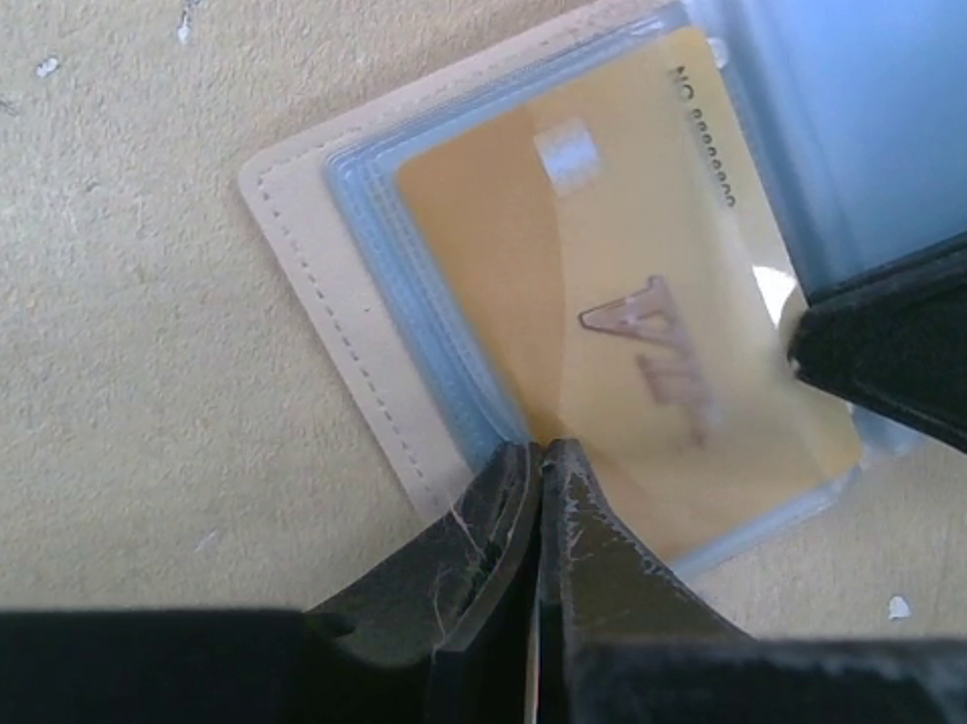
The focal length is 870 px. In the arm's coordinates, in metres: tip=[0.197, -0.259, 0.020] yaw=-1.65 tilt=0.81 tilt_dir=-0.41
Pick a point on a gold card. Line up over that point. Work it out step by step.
Gold card: at (591, 213)
Where the gripper would land: (529, 447)
Error right in the picture: about 0.007 m
Error up in the picture: about 0.042 m
Picture right, in the arm's axes = (cos(yaw), sin(yaw)) = (cos(-1.65), sin(-1.65)) = (-0.079, -0.997)
Picture up, in the arm's axes = (-sin(yaw), cos(yaw)) = (0.997, -0.079)
Move = error right * picture right + error up * picture up = 0.007 * (-0.079, -0.997) + 0.042 * (0.997, -0.079) = (0.041, -0.010) m
New position = tip + move = (0.197, -0.259) + (0.041, -0.010) = (0.238, -0.269) m
Length of the move = sqrt(0.041^2 + (-0.010)^2) = 0.042 m
Lined up already (within 0.02 m)? 0.042 >= 0.02, so no
